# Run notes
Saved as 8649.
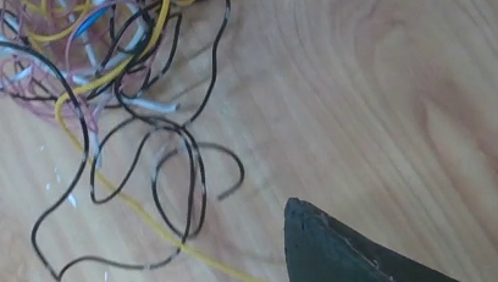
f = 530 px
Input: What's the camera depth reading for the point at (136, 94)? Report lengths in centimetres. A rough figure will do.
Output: around 21 cm
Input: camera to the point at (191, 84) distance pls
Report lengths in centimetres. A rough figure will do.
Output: around 21 cm
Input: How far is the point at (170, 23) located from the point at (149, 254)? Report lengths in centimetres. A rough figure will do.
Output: around 10 cm
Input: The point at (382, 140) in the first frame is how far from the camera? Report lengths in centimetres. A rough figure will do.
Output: around 19 cm
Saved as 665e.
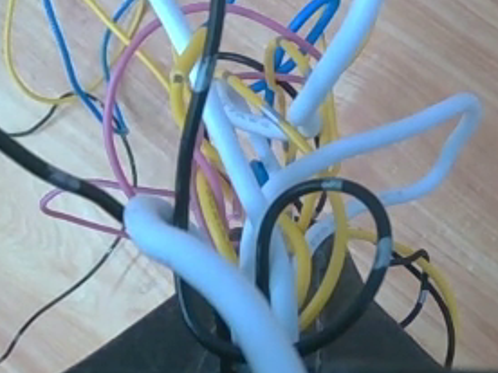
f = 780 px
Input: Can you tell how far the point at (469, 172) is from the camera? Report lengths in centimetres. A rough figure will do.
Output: around 25 cm
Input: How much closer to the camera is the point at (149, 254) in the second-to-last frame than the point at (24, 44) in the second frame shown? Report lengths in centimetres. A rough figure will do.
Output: 10 cm
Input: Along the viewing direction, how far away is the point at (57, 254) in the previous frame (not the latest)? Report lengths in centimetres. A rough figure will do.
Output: around 23 cm
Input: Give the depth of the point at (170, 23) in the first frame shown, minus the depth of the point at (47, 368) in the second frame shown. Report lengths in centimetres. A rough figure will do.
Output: -12 cm
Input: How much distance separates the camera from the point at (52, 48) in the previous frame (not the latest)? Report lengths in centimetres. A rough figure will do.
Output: around 22 cm
